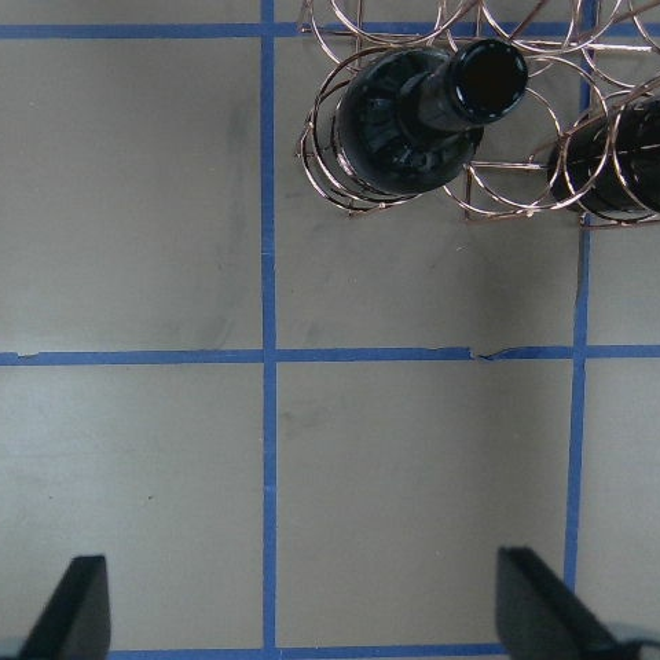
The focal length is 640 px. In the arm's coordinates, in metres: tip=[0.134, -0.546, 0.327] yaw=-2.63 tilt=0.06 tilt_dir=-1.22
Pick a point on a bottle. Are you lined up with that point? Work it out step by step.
Bottle: pixel (410, 116)
Spot straight below the gripper: (264, 393)
Gap right in the picture ~ 0.060 m
Gap up in the picture ~ 0.148 m
Picture right, in the arm's axes = (cos(yaw), sin(yaw)) = (cos(-2.63), sin(-2.63)) = (-0.872, -0.490)
Picture up, in the arm's axes = (-sin(yaw), cos(yaw)) = (0.490, -0.872)
Move = gap right * picture right + gap up * picture up = 0.060 * (-0.872, -0.490) + 0.148 * (0.490, -0.872) = (0.020, -0.158) m
Goal = tip + move = (0.134, -0.546) + (0.020, -0.158) = (0.154, -0.704) m
Length of the move = sqrt(0.020**2 + (-0.158)**2) = 0.159 m
Lined up (within 0.02 m)? 0.159 >= 0.02, so no
